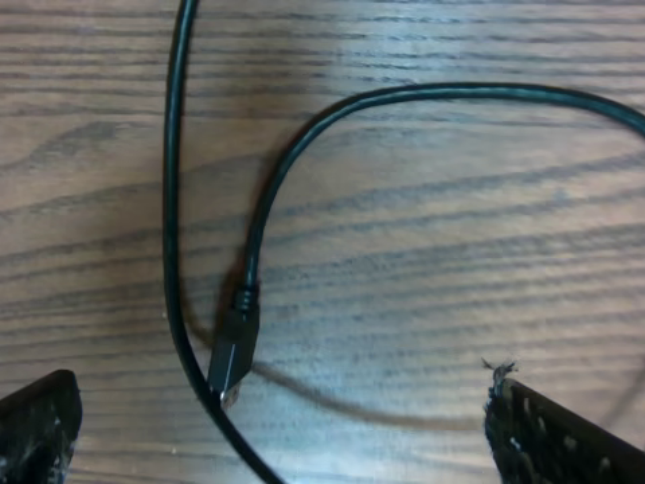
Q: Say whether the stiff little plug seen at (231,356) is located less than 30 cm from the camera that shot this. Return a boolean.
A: true
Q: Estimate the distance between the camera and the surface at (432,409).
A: about 16 cm
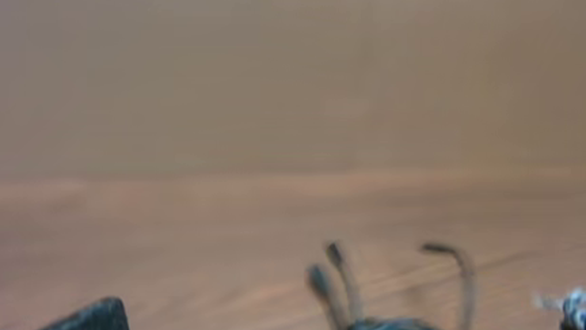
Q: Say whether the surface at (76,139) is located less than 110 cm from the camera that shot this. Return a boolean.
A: true
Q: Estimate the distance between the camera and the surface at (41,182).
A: about 58 cm
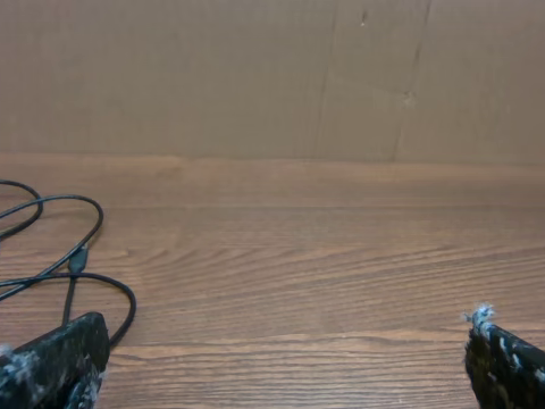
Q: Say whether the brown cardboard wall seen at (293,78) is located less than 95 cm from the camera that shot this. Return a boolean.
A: true
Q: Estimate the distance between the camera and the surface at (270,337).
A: about 30 cm
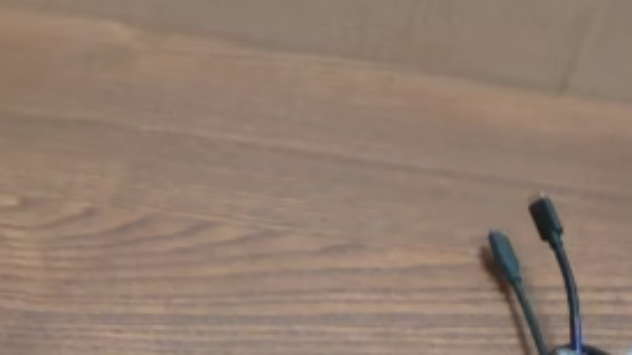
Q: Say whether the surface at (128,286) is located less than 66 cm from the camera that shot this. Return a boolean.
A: true
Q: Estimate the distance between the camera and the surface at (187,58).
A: about 56 cm
